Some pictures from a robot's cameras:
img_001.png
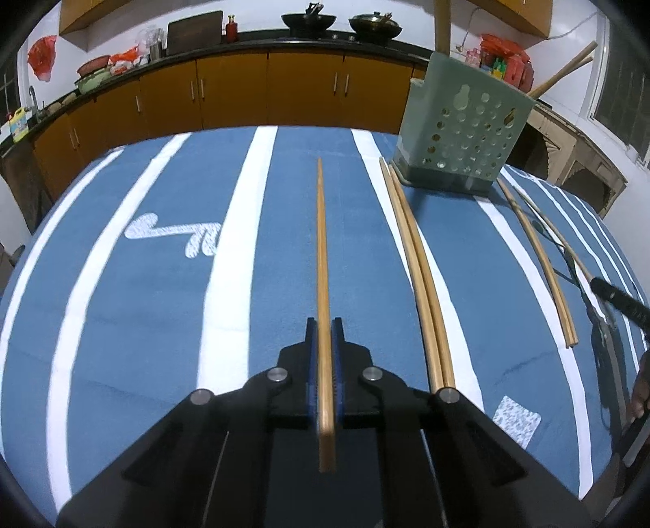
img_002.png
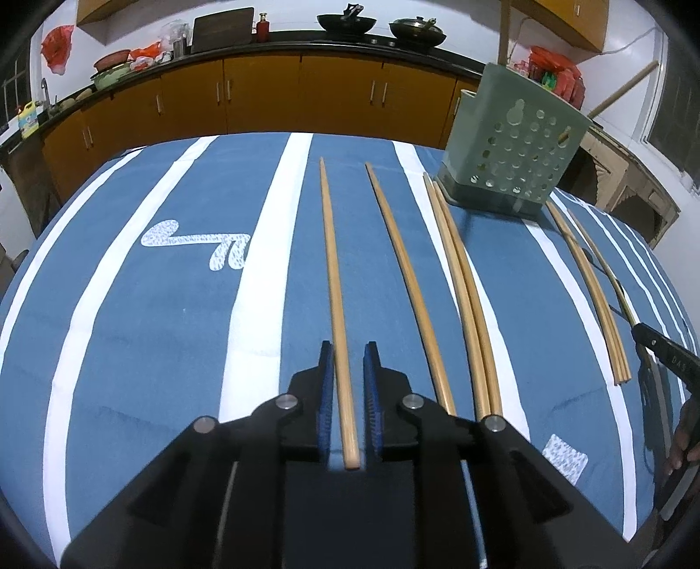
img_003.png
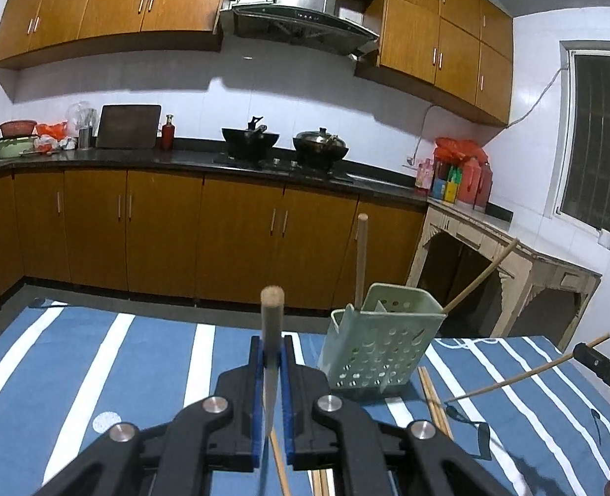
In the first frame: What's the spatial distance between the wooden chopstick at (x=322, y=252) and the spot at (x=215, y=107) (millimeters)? Approximately 1381 millimeters
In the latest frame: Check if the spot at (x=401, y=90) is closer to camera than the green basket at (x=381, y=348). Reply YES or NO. NO
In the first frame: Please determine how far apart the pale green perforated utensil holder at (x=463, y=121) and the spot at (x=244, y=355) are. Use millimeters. Approximately 262 millimeters
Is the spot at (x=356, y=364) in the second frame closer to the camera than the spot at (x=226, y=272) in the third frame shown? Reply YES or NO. YES
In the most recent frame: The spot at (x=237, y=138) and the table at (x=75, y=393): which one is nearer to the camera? The table at (x=75, y=393)
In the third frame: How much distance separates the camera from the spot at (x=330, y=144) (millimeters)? Approximately 1586 millimeters
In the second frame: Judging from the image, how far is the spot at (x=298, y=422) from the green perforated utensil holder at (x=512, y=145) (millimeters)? Approximately 258 millimeters
